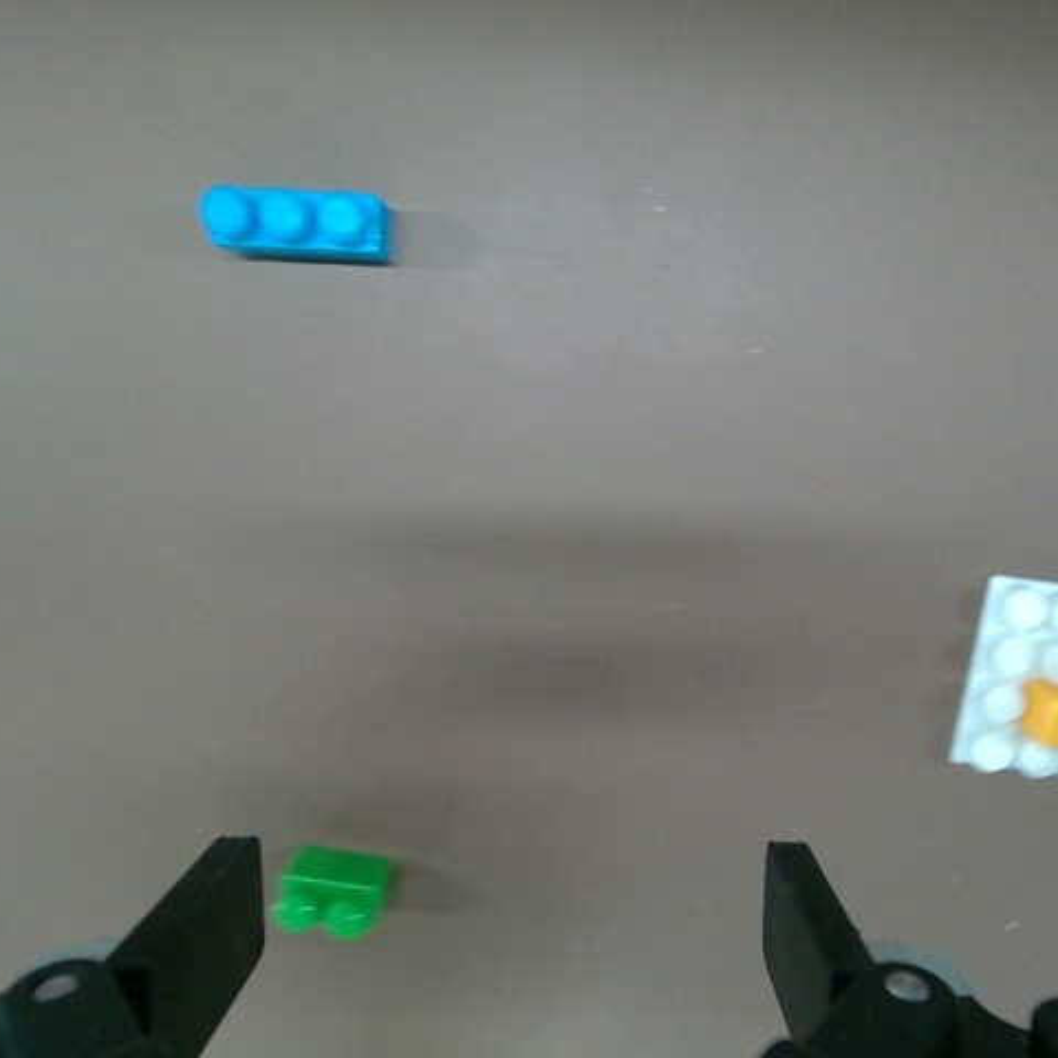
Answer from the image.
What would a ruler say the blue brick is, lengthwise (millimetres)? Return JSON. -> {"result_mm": 99}
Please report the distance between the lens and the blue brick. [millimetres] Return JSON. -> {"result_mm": 471}
